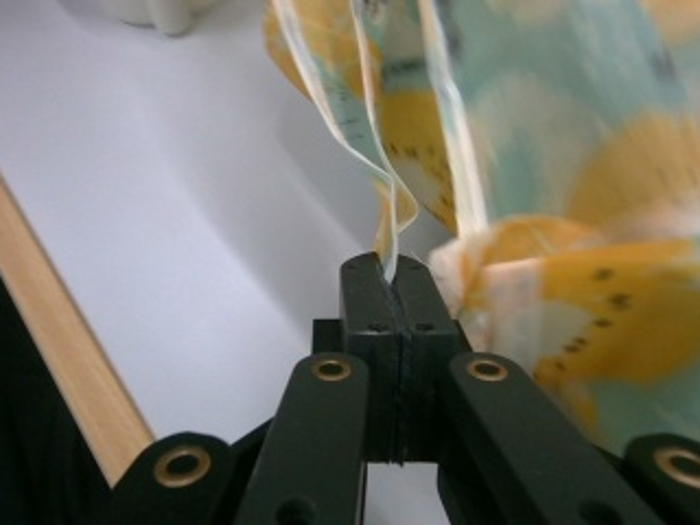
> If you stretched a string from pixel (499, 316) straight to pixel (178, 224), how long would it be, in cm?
10.9 cm
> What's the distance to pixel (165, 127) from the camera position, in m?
0.174 m
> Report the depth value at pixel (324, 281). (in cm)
14.5 cm
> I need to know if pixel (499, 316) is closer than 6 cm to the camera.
no
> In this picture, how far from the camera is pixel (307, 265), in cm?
14.8 cm
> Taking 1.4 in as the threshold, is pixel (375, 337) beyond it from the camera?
yes
